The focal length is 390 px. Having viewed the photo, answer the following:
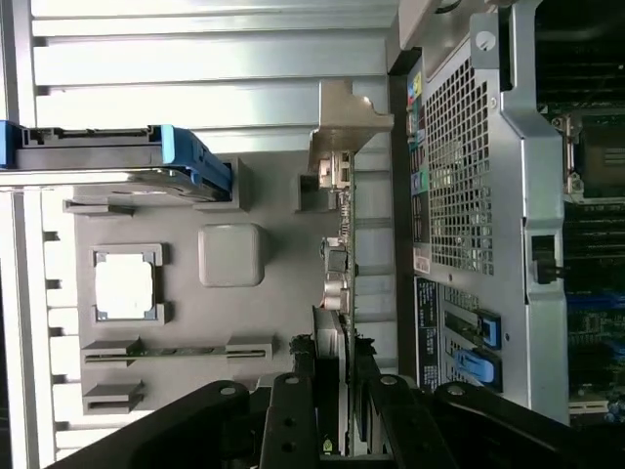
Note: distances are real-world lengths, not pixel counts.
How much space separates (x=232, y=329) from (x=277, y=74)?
21.4 cm

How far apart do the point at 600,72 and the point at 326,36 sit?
0.726 feet

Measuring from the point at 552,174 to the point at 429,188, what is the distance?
114 mm

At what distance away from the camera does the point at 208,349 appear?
0.31 meters

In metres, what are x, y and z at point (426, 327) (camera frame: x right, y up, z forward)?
(0.092, -0.071, 0.308)

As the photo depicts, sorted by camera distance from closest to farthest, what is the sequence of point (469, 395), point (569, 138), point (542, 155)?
point (469, 395) → point (542, 155) → point (569, 138)

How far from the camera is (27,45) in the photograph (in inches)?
12.41

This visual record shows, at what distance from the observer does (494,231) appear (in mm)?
179

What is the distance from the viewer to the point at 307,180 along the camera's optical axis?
0.28m

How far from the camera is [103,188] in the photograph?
185mm

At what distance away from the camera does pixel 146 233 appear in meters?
0.31

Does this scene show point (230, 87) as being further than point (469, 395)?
Yes

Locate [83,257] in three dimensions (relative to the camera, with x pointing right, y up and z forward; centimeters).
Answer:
(-18.6, -1.5, 31.1)

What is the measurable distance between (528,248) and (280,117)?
22.5cm

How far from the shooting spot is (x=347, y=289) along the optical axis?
15.0 cm

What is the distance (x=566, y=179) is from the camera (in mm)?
304

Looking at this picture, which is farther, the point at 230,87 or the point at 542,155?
the point at 230,87

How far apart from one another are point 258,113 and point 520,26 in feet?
0.67

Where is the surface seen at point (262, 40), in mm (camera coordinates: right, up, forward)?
(-41, 165, 317)

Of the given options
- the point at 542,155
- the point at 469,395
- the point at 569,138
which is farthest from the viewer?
the point at 569,138

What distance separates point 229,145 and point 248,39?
0.09 metres

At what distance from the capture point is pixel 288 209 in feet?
1.04
